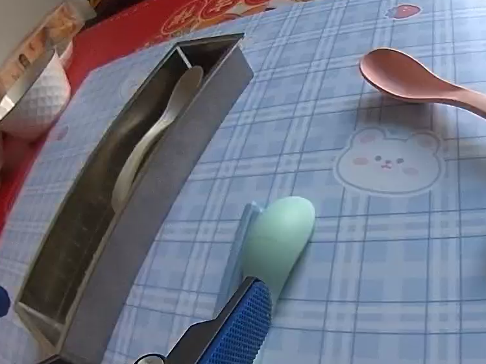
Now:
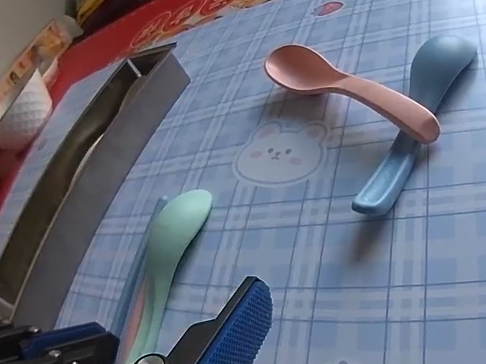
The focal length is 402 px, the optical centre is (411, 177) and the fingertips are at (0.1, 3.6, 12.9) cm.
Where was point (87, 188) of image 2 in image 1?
[148, 189]
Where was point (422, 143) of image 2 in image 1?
out of view
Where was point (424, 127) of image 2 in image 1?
out of view
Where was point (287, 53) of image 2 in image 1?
[383, 58]
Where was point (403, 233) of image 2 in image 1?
out of view
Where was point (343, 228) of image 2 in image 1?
[479, 241]
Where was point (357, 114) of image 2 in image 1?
[469, 127]
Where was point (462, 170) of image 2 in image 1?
out of view
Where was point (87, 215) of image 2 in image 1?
[146, 218]
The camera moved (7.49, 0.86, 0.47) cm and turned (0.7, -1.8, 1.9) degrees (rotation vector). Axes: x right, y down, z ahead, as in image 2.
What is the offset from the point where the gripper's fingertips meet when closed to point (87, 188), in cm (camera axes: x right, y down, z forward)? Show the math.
In image 1: (148, 189)
Lens distortion: too large to triangulate
Depth ≈ 22.9 cm
Right of the camera ≈ -24.3 cm
Down from the camera ≈ 0.9 cm
Offset = (right, down, depth) - fingertips = (-24.3, 0.9, 22.9) - (0.1, 3.6, 12.9) = (-24.4, -2.7, 10.0) cm
Between the fingers? no
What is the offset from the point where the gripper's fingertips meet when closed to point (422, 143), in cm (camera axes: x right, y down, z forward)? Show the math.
In image 1: out of view, so can't triangulate
Depth ≈ 20.6 cm
Right of the camera = (x - centre x) * depth / focal length = (422 - 411) * 20.6 / 402 = 0.6 cm
Down from the camera = (y - centre y) * depth / focal length = (143 - 177) * 20.6 / 402 = -1.7 cm
Offset = (right, down, depth) - fingertips = (0.6, -1.7, 20.6) - (0.1, 3.6, 12.9) = (0.5, -5.3, 7.7) cm
Between the fingers? no
